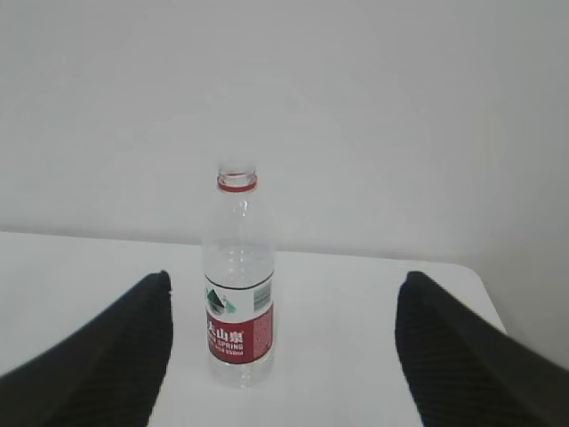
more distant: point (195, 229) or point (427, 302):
Point (195, 229).
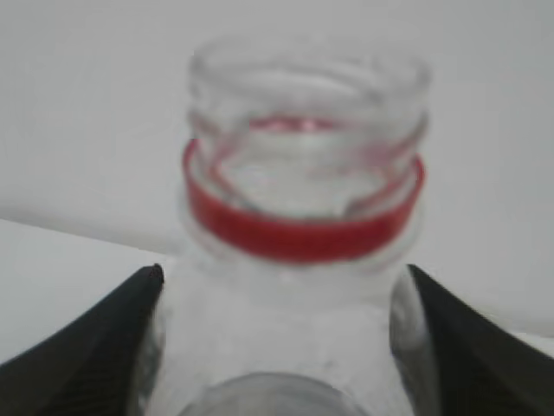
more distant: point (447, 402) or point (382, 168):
Point (382, 168).
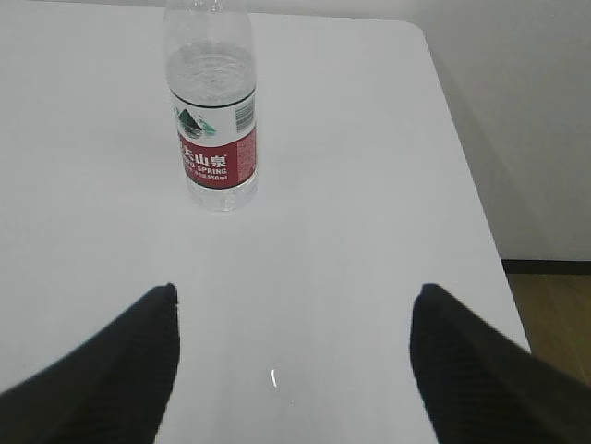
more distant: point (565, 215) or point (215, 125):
Point (565, 215).
